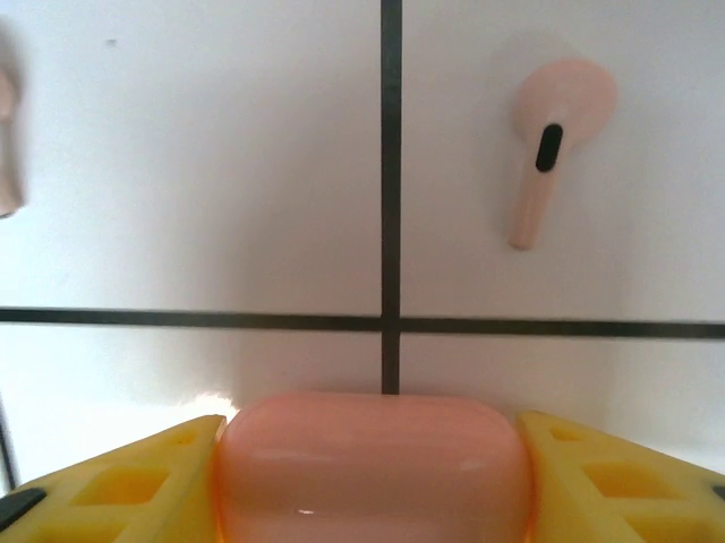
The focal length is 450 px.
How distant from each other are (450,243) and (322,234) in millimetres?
26

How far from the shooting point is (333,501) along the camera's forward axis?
3.05 inches

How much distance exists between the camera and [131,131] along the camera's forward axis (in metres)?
0.092

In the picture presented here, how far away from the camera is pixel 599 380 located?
96 mm

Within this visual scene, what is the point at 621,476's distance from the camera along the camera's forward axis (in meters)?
0.070

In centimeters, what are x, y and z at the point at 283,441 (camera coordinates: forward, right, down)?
(7.9, -1.4, 2.9)

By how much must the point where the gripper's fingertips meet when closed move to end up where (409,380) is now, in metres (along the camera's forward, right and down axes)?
(0.007, 0.008, -0.011)

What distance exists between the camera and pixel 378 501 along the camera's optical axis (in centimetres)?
7.7

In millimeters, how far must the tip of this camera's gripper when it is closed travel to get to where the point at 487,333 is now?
33

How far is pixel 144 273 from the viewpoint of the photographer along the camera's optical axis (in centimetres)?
10.0

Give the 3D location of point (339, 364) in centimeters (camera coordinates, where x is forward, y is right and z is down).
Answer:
(10.0, -0.5, 2.0)

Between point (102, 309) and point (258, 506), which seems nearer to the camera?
point (258, 506)

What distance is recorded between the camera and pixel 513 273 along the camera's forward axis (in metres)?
0.092

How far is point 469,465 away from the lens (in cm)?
7.6

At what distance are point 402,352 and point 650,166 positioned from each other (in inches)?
2.40

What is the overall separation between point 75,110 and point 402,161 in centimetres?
6.9

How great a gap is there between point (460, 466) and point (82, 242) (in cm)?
9.2

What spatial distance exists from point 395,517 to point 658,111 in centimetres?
8.7

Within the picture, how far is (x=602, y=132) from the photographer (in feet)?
0.274

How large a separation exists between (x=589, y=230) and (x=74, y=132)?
108 mm

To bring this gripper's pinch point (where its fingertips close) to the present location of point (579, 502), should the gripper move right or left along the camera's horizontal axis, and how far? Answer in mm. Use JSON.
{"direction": "right", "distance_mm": 28}

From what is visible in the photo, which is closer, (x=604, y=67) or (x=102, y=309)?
(x=604, y=67)

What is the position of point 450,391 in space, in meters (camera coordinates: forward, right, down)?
(0.100, 0.020, 0.026)

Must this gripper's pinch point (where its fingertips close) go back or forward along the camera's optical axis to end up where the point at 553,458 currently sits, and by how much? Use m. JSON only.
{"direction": "back", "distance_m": 0.021}

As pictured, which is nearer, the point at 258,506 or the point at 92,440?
the point at 258,506
